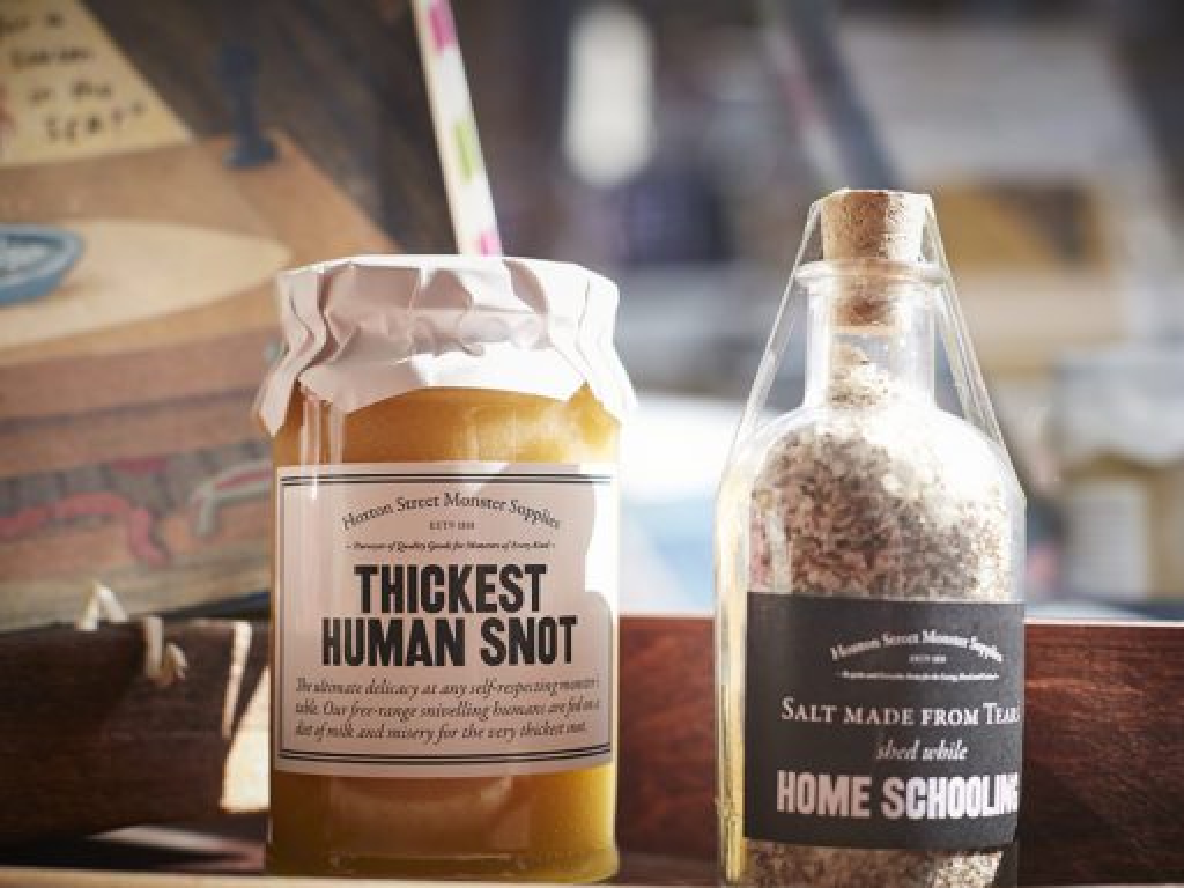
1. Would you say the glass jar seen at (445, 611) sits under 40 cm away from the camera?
no
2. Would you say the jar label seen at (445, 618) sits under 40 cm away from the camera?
no
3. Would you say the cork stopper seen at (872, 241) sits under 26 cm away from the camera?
no
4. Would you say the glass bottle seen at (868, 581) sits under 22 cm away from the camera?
no
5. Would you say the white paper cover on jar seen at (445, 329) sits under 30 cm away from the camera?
no
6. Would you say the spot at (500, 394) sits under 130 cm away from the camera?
yes
